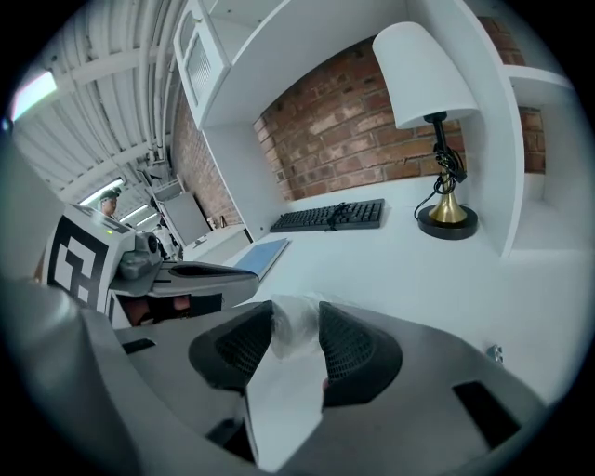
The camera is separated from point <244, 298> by 134 millimeters.
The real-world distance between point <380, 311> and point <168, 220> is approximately 2763 millimeters.
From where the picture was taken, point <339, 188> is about 541 millimeters away.
